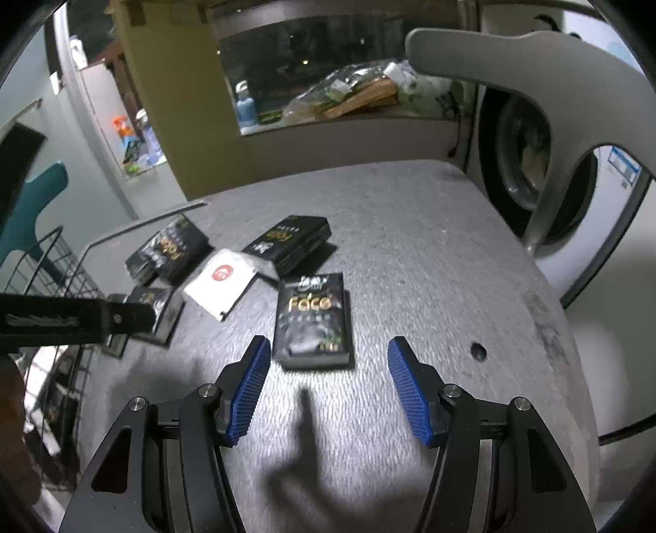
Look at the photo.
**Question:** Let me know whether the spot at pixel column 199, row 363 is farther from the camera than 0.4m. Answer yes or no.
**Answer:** No.

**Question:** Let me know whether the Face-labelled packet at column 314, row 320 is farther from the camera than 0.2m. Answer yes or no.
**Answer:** No.

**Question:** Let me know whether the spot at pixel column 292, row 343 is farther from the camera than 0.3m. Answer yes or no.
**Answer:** No.

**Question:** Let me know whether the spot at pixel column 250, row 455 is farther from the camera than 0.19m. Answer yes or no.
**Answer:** No.

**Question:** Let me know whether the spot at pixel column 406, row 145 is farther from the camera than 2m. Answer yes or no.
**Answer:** No.

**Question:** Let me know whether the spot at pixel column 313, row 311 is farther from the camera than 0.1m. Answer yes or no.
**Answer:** Yes.

